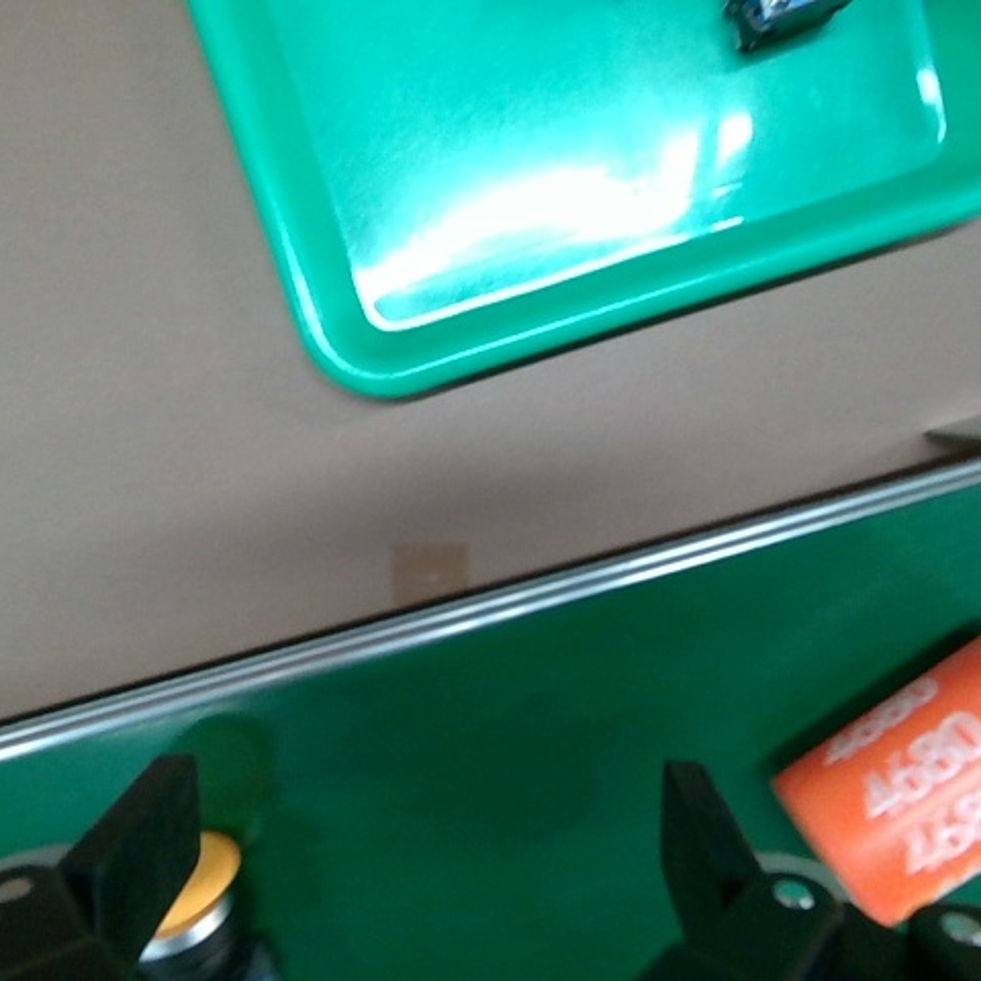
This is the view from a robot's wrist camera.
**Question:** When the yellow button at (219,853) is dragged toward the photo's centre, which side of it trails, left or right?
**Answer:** left

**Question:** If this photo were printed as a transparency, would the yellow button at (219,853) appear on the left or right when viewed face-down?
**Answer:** right

